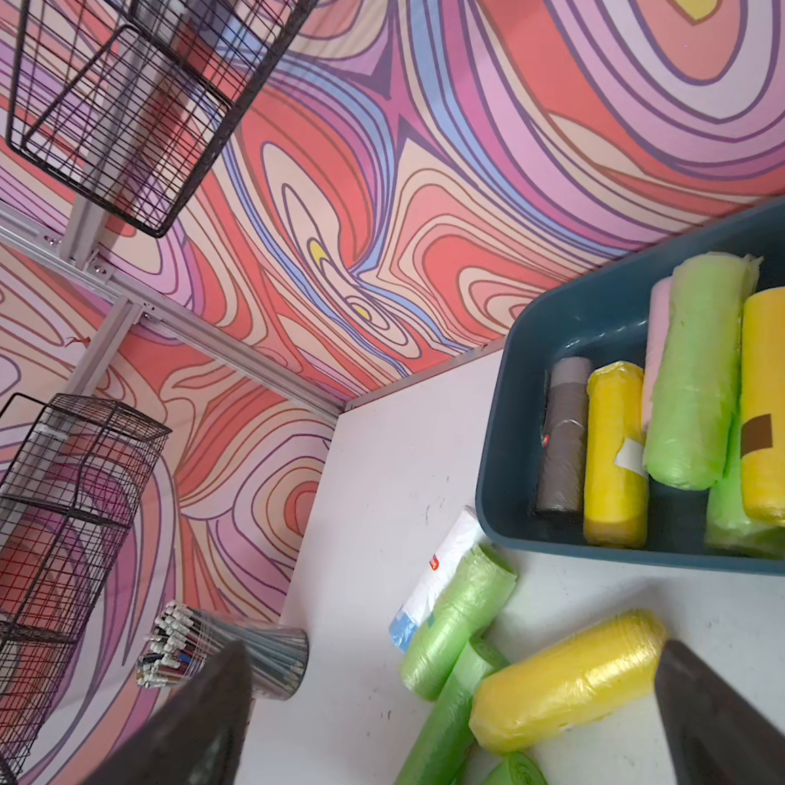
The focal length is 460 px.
Question: Fingertips to the teal storage box located at (x=740, y=564), what's the distance?
Answer: 23.1cm.

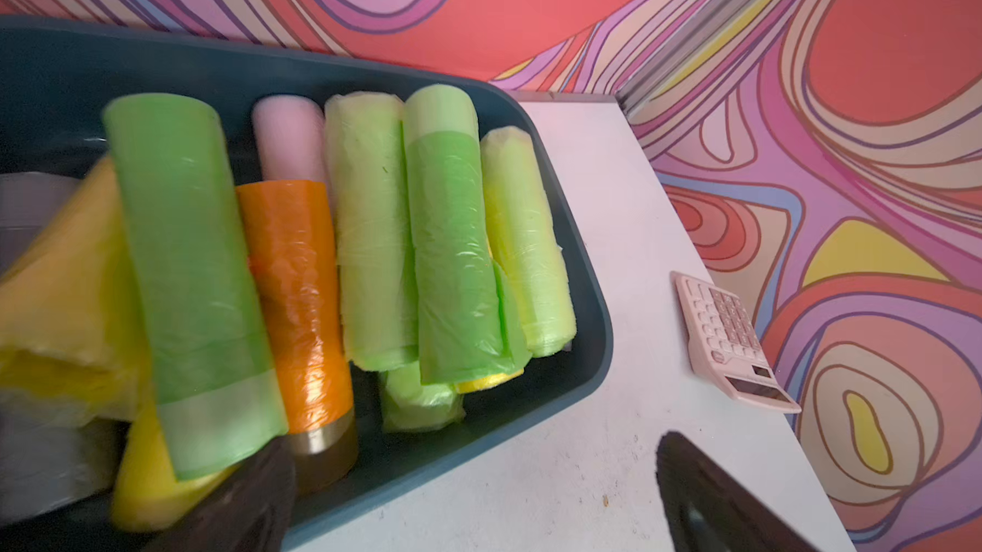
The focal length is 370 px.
Question: Fingertips to the yellow roll located at (x=58, y=313), what's the distance?
Answer: 15.9cm.

